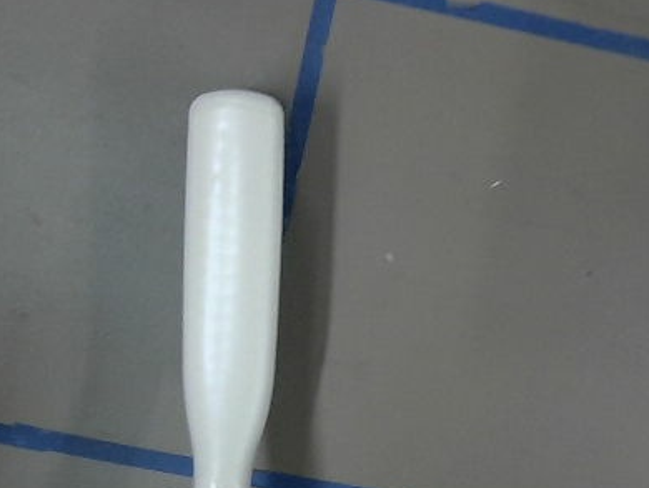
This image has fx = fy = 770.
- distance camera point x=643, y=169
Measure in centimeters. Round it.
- 36 cm
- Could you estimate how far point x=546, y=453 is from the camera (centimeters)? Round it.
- 38 cm
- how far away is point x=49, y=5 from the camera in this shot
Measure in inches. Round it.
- 14 in
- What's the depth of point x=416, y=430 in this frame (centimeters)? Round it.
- 38 cm
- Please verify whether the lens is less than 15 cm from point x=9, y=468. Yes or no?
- no
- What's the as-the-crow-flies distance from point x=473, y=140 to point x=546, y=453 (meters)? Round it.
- 0.16 m
